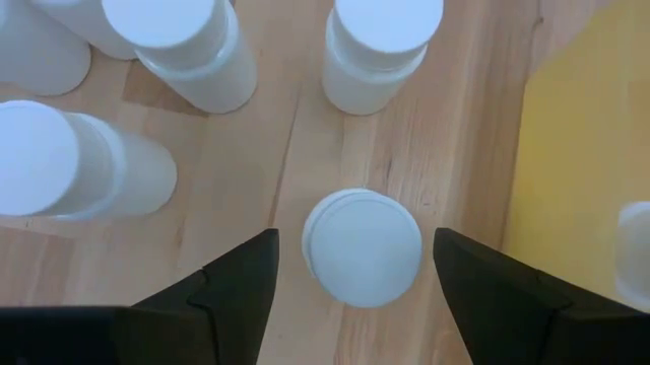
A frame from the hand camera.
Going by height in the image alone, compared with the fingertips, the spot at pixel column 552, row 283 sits lower.
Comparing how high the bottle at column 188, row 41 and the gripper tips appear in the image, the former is higher.
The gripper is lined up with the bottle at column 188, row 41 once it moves 0.054 meters to the left and 0.062 meters up.
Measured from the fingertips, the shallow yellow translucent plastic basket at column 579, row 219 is 0.091 meters away.
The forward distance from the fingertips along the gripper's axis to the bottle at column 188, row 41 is 0.017 meters.
